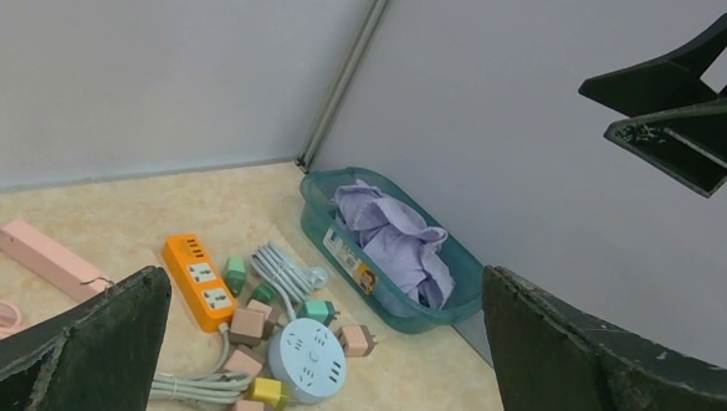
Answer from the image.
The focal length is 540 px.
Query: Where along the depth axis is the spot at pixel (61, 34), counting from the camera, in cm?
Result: 67.5cm.
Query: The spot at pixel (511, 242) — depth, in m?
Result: 0.962m.
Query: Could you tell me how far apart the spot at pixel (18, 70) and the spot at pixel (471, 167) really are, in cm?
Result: 72.8cm.
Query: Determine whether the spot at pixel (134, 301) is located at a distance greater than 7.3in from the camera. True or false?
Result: False.
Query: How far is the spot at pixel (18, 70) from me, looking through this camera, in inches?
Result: 26.2in.
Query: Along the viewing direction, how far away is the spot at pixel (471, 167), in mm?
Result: 986mm.
